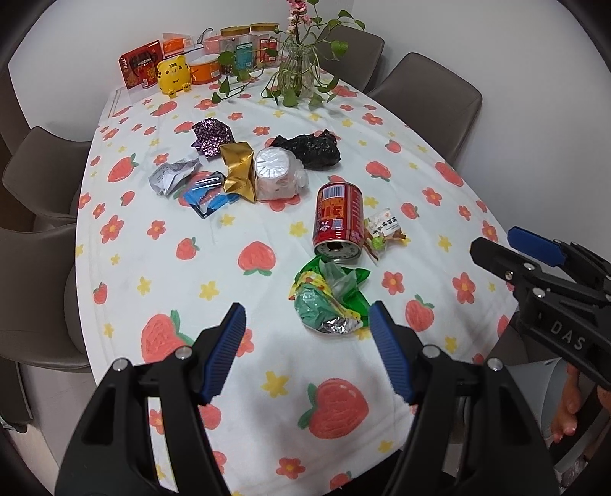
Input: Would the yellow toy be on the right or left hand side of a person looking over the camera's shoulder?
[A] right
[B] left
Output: [B] left
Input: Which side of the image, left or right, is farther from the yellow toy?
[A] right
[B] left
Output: [A] right
